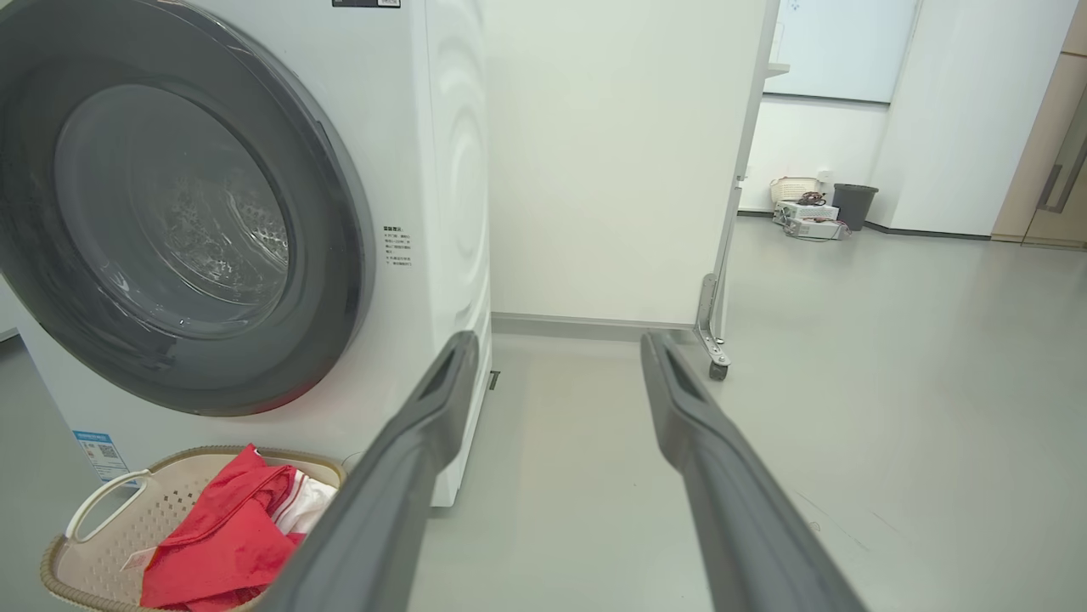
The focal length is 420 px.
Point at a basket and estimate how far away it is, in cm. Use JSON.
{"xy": [791, 188], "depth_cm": 305.4}
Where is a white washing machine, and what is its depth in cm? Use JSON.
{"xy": [243, 137], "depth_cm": 37.4}
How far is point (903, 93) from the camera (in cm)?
290.7
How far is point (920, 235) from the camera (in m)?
2.901
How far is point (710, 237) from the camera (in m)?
1.099
